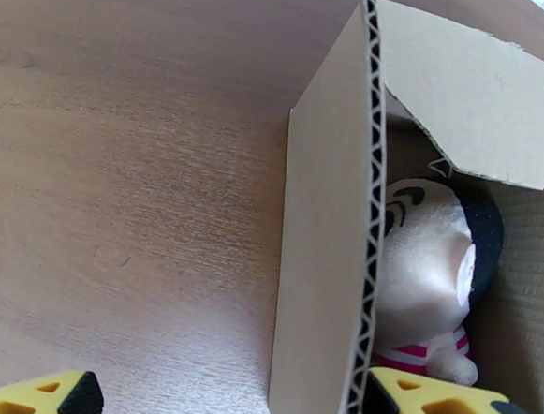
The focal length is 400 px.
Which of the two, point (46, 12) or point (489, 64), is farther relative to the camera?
point (46, 12)

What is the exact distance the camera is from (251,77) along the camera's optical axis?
0.291m

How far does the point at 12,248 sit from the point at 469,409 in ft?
0.985

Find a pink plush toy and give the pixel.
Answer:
[430, 273]

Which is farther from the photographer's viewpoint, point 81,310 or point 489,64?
point 81,310

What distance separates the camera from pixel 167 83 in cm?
27.9

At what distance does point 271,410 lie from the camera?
0.873ft

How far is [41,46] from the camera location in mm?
261

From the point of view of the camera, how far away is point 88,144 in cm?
26.6

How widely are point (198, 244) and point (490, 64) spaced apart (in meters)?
0.218

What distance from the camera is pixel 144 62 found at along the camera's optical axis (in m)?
0.276

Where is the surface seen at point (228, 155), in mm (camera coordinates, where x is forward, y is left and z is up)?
(284, 31, 37)

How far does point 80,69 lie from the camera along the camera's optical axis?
0.875 feet

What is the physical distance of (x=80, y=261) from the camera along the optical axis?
0.260m

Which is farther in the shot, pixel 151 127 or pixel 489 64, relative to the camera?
pixel 151 127

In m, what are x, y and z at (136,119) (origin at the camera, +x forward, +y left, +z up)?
(0.273, 0.099, 0.064)

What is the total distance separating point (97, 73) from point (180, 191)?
0.372 feet

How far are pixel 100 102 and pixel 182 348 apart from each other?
0.193m
